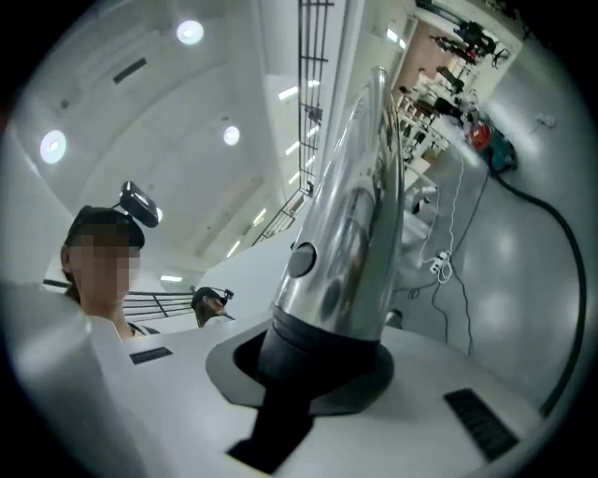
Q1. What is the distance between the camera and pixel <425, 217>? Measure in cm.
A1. Pixel <425, 217> sits about 165.7 cm away.

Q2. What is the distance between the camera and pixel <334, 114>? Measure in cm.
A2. Pixel <334, 114> sits about 281.3 cm away.

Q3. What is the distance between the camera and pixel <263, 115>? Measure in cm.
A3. Pixel <263, 115> sits about 399.0 cm away.

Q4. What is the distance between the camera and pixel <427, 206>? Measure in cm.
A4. Pixel <427, 206> sits about 161.4 cm away.

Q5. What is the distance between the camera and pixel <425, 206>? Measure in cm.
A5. Pixel <425, 206> sits about 162.1 cm away.

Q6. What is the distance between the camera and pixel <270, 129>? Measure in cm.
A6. Pixel <270, 129> sits about 451.9 cm away.

